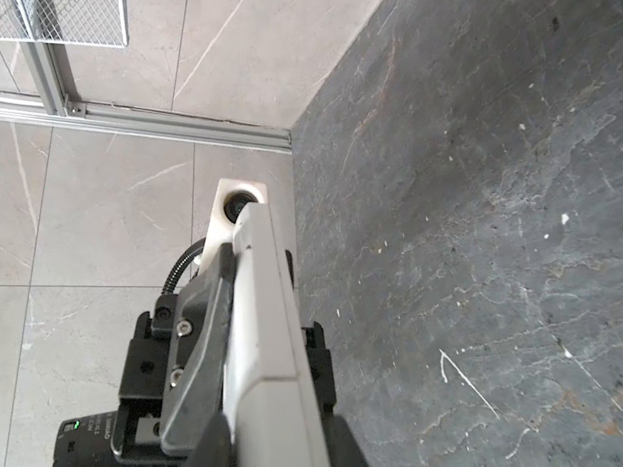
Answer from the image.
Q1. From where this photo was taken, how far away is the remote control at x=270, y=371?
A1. 3.7 in.

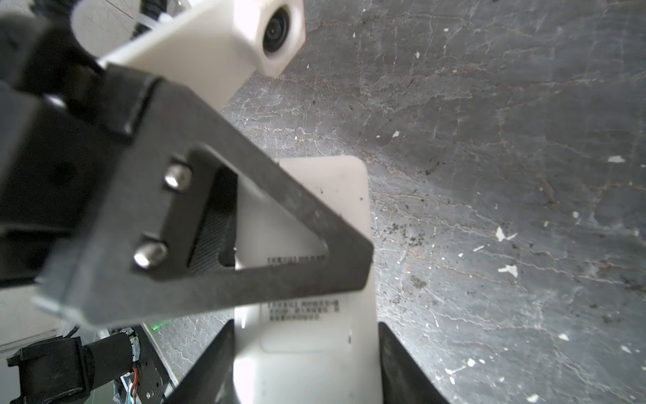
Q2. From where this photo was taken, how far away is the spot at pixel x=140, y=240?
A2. 2.5 in.

